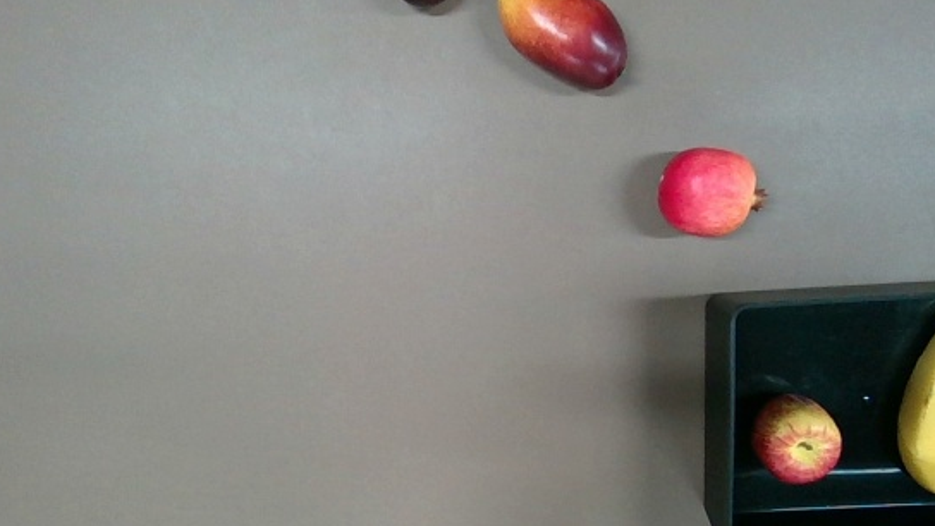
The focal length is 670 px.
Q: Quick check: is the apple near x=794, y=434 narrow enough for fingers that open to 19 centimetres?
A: Yes
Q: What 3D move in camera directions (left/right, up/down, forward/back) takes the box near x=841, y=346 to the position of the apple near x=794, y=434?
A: 6.9 centimetres to the left; 7.4 centimetres down; 5.2 centimetres back
